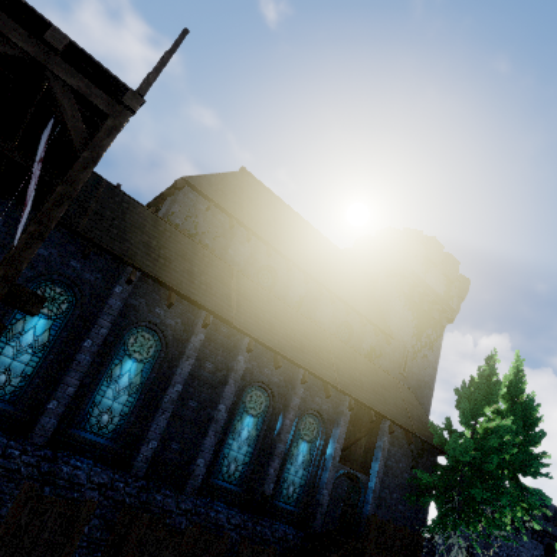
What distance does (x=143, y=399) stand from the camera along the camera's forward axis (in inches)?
615

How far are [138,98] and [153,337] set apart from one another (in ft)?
29.1

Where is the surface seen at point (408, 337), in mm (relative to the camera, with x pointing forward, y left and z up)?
(29694, -8715, -3991)

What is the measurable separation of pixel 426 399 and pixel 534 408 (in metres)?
6.78

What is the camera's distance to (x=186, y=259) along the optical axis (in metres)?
18.4

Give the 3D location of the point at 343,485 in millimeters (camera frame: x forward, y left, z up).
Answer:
(28760, -4256, -13441)

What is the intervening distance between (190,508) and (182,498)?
0.44 m

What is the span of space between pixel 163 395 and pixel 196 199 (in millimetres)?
9803

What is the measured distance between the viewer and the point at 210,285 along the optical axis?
18.4m

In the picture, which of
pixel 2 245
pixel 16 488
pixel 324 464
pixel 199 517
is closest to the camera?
pixel 16 488

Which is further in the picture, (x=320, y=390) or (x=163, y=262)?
(x=320, y=390)

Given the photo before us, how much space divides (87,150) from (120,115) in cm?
105

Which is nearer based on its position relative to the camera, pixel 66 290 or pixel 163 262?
pixel 66 290

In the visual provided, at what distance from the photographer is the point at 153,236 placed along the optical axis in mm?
17851

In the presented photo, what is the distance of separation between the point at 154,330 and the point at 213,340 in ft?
7.42

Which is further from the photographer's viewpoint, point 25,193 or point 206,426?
point 206,426

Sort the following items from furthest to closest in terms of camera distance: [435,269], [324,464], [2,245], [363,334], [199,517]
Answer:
[435,269], [363,334], [324,464], [199,517], [2,245]

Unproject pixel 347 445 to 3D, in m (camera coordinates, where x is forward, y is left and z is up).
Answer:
(20.48, -3.22, -7.69)

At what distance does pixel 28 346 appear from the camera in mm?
14153

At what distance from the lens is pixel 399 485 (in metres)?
22.1

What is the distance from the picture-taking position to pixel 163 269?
1693 cm

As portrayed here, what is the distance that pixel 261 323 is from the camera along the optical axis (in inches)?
756

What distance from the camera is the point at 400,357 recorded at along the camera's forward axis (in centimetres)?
2882
